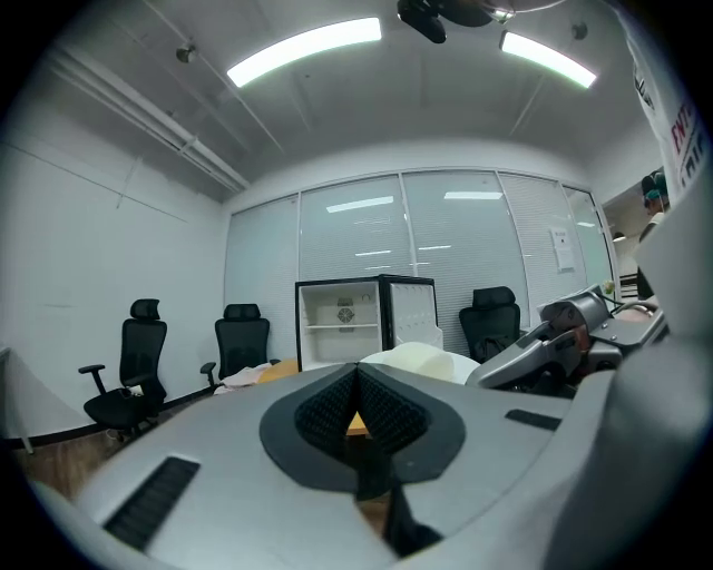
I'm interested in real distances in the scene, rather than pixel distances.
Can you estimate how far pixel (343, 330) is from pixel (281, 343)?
The real-world distance between pixel (281, 343) and pixel (343, 330) is approximately 93.6 centimetres.
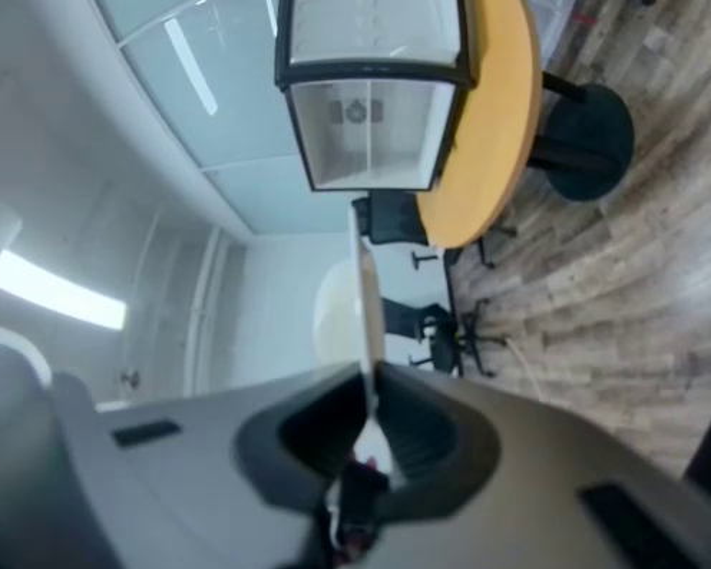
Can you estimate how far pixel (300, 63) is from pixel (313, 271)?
The real-world distance between pixel (313, 271) and pixel (300, 63) is approximately 210.2 centimetres.
